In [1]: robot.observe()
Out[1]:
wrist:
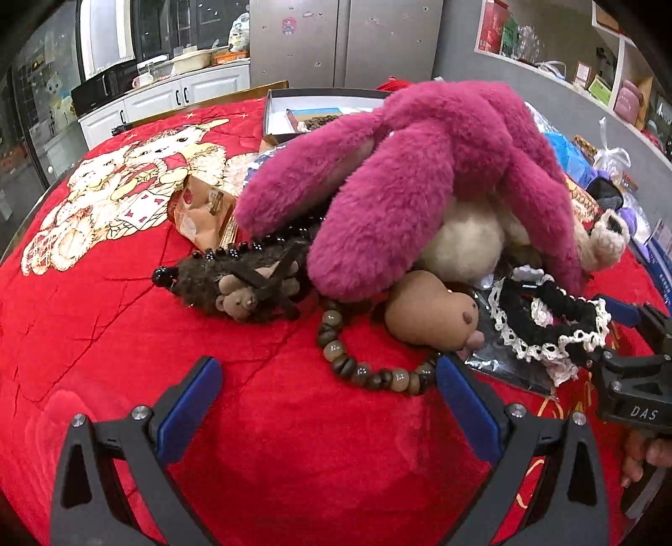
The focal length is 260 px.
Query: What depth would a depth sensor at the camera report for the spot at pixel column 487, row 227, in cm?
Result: 10.9 cm
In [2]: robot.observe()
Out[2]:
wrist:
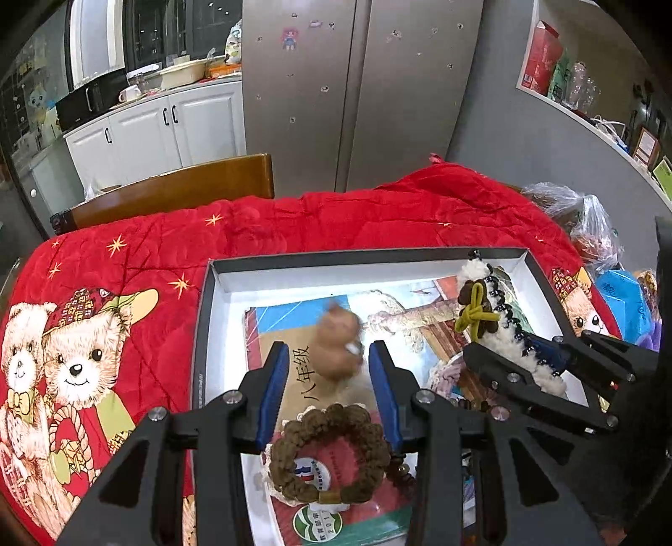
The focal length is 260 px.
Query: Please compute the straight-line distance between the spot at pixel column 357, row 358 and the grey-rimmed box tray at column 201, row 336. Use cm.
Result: 10.2 cm
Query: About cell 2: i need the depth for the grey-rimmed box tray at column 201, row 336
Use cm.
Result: 14.7 cm
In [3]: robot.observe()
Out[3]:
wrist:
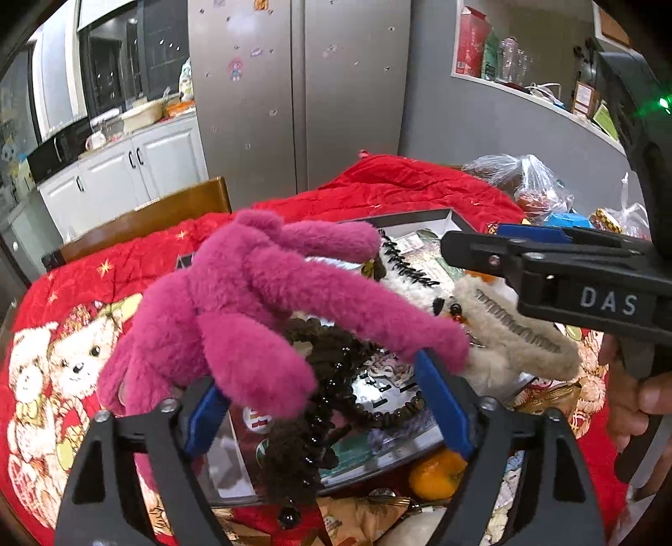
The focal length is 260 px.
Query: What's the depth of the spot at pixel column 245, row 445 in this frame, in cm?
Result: 14.1 cm
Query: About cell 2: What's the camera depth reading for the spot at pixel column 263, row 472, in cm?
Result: 12.0 cm
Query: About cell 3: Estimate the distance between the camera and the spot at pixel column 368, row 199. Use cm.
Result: 35.8 cm
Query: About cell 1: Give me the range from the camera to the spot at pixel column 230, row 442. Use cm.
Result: 8.8 cm
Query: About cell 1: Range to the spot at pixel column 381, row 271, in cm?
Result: 9.3 cm
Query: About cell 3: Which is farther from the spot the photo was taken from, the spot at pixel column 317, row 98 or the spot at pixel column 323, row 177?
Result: the spot at pixel column 323, row 177
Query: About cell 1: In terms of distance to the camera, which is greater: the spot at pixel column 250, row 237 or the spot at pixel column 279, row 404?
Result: the spot at pixel column 250, row 237
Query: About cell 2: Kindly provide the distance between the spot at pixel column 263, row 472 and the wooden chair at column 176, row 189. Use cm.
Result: 39.2 cm
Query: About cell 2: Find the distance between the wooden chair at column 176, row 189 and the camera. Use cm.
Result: 33.5 cm
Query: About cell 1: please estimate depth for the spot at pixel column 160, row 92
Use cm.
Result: 101.8 cm
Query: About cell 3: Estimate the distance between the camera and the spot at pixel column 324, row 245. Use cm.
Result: 15.6 cm
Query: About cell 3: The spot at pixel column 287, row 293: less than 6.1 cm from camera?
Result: nope
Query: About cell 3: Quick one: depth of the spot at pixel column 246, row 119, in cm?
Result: 84.4 cm
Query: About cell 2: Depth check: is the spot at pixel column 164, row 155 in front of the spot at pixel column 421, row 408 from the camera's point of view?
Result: nope
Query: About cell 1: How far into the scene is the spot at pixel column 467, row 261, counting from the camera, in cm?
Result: 11.5 cm
